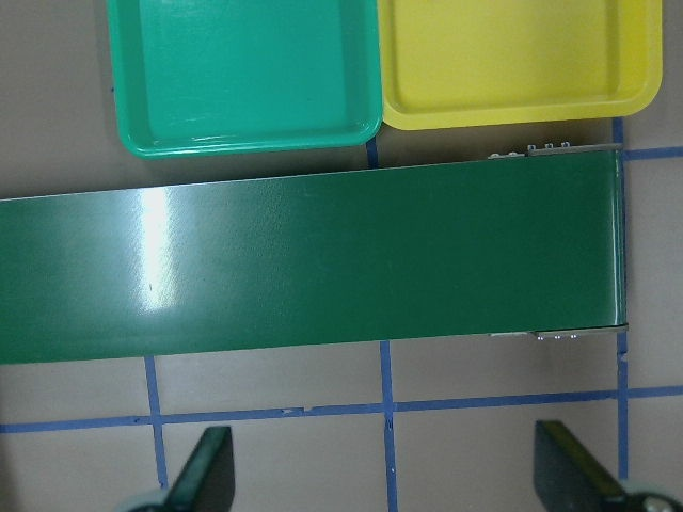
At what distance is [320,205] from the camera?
428 mm

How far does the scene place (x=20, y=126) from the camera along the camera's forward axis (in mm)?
497

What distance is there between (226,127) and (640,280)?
43.7 centimetres

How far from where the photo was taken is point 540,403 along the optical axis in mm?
510

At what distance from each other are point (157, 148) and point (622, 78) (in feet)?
1.453

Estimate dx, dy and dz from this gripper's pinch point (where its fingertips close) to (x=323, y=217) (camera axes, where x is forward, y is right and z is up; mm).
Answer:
(269, -29, 91)

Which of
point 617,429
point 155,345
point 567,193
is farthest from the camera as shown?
point 617,429

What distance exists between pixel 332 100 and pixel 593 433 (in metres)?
0.430

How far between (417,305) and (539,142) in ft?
0.668

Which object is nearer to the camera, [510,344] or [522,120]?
[522,120]

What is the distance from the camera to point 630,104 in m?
0.443

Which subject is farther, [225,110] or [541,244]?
[225,110]

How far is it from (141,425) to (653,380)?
0.535m

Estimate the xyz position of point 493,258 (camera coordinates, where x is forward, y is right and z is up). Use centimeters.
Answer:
(42.5, 12.8, -0.2)

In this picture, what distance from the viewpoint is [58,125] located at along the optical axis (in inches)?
19.54

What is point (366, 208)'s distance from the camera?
0.426m

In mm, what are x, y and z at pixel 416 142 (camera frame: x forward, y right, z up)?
(485, 71, 111)

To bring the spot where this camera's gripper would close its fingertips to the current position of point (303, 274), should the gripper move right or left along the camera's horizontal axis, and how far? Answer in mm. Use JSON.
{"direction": "left", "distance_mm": 47}

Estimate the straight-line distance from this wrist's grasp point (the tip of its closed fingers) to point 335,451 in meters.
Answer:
0.394

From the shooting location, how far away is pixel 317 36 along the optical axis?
0.473 m

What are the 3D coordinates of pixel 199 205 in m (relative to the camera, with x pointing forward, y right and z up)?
(0.433, -0.126, 0.044)

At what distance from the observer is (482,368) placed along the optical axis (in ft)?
1.666

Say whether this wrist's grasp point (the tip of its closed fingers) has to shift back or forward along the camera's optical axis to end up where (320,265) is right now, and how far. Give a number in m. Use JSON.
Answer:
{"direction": "forward", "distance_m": 0.273}

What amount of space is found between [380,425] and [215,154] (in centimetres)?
32.0

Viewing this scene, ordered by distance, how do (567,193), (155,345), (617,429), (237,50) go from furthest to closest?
(617,429), (237,50), (155,345), (567,193)

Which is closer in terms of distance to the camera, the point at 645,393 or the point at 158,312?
the point at 158,312

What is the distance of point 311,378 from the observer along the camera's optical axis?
51.6 cm
